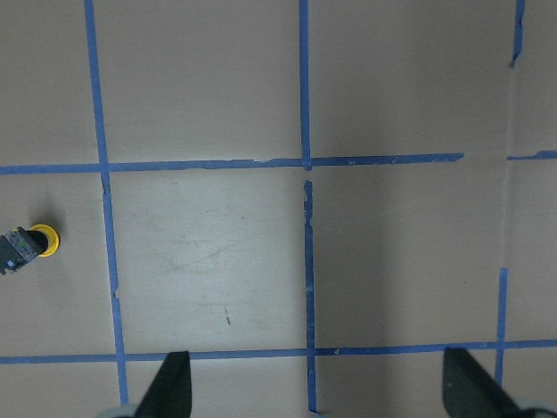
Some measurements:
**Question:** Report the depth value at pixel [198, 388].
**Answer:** About 20.9 inches

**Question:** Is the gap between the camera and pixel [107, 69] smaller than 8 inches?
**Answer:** No

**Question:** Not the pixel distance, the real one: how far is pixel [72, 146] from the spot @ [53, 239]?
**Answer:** About 4.5 inches

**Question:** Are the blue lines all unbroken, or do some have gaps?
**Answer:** Some have gaps.

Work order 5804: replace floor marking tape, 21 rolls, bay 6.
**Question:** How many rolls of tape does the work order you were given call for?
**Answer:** 21 rolls

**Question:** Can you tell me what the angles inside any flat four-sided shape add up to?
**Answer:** The interior angles of a flat four-sided shape add up to 360 degrees.

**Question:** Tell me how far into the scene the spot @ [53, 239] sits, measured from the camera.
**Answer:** About 19.6 inches

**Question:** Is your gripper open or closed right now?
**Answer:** The gripper is open, with its two dark fingers wide apart.

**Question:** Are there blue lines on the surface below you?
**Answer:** Yes, there are.

